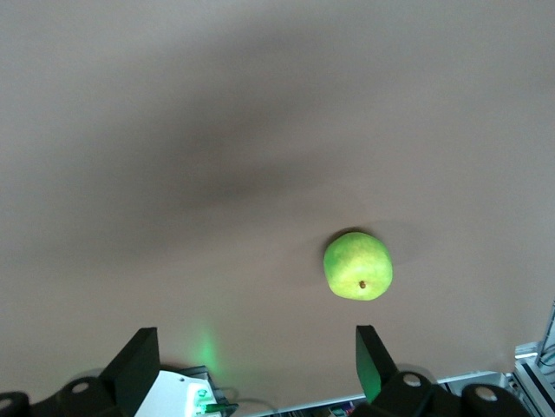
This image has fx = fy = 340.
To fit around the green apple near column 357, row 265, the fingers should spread eight centimetres.
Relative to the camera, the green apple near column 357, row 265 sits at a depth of thirty-seven centimetres.
